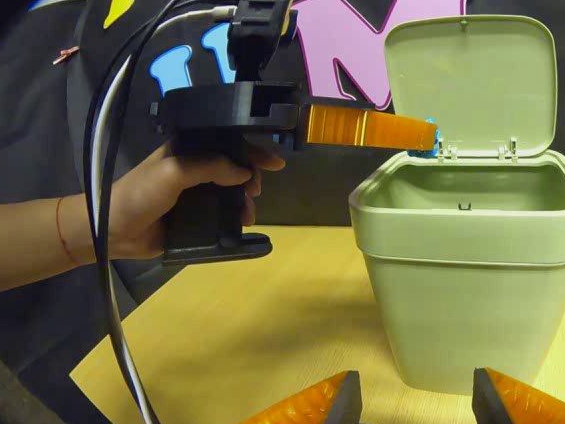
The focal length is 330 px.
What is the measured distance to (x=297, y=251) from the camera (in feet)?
2.623

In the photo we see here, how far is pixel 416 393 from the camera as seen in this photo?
329mm

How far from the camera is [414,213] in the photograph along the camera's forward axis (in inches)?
8.39

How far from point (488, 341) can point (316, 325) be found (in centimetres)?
34.0

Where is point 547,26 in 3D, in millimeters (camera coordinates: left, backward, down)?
(-360, -295, -364)

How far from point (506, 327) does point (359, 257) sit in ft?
1.574

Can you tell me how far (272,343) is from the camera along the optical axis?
524 mm

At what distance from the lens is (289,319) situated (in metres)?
0.570

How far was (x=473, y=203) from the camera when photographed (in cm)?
36.4

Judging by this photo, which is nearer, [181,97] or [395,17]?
[181,97]

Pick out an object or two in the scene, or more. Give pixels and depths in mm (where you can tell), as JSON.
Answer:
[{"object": "worktop", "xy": [249, 320], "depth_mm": 607}, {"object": "paper", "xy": [428, 150]}]

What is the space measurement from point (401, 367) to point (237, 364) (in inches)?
11.76

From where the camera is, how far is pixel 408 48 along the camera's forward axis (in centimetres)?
30.4

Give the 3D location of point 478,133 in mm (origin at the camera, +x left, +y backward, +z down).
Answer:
(-221, -317, -113)

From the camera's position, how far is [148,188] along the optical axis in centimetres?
16.5

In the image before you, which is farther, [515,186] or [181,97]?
[515,186]

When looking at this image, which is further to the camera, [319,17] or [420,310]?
[319,17]

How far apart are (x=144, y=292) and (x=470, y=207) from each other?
0.980m
